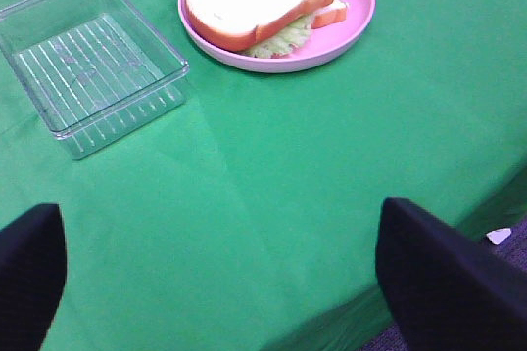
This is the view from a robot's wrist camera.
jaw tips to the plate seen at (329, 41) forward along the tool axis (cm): 40
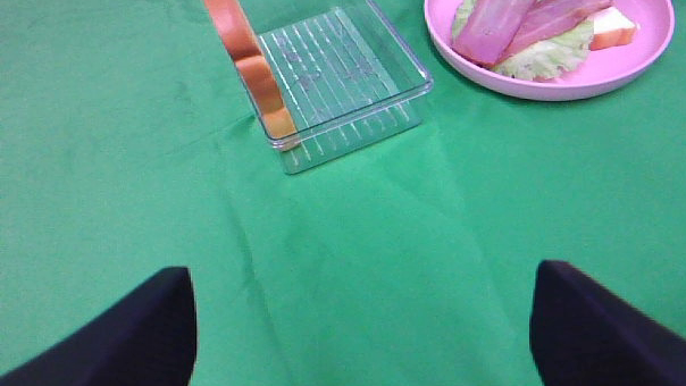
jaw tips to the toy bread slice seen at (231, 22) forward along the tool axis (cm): 27
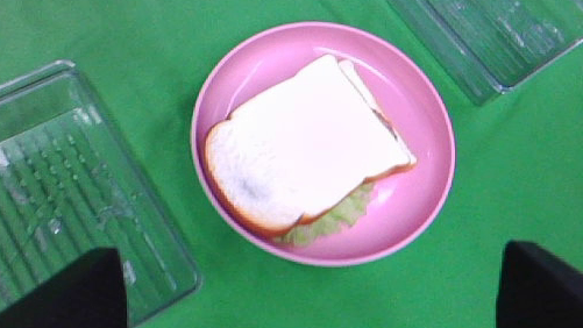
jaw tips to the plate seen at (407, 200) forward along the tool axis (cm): 32
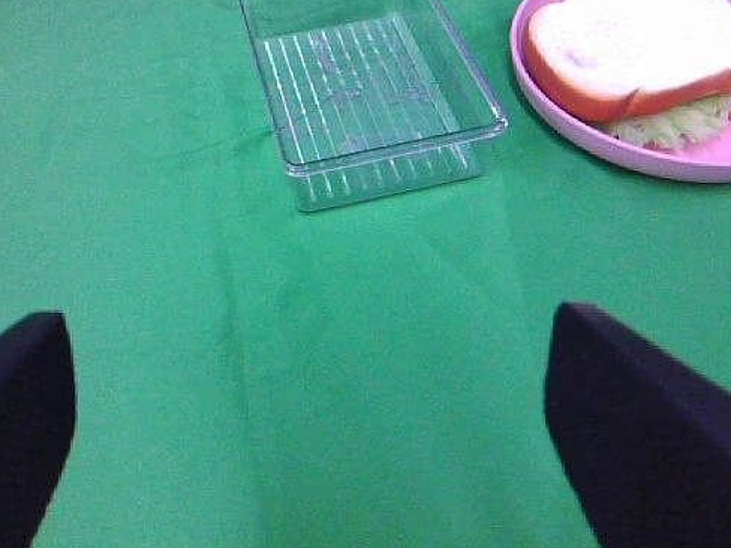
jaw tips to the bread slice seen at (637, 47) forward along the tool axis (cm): 35
